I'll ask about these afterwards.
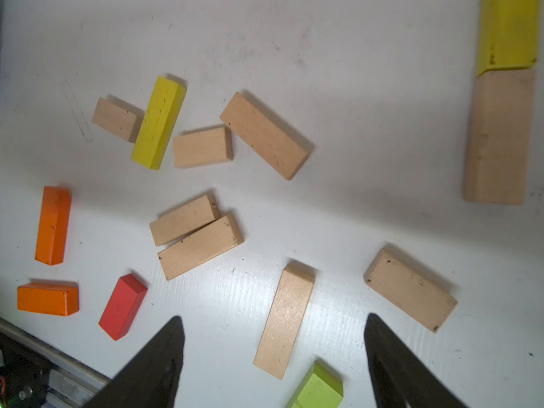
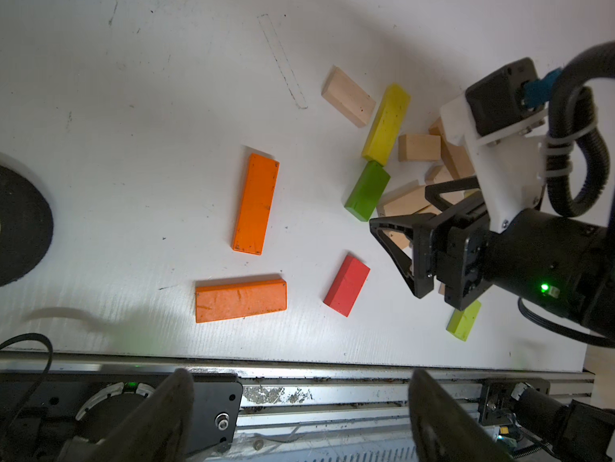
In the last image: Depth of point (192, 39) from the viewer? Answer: around 23.4 centimetres
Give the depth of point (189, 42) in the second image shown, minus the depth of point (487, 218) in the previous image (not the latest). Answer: 5.0 centimetres
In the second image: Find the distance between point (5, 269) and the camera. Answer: around 18.2 centimetres
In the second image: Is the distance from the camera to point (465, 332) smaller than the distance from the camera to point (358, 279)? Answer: nope
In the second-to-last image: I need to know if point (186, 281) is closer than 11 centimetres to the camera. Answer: nope
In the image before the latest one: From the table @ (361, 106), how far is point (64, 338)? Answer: around 42.7 centimetres
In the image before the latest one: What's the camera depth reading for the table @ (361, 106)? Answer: around 20.5 centimetres
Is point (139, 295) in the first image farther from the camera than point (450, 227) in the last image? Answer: yep
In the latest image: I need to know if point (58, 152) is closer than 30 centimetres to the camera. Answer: yep
